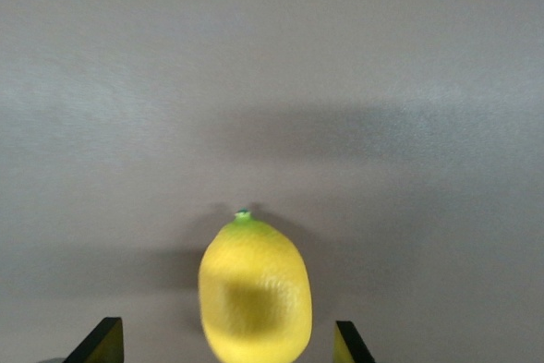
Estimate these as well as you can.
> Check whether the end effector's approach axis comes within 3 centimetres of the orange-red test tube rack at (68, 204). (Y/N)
not in view
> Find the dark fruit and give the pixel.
not in this picture
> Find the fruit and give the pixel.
(256, 296)
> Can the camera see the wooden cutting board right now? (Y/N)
N
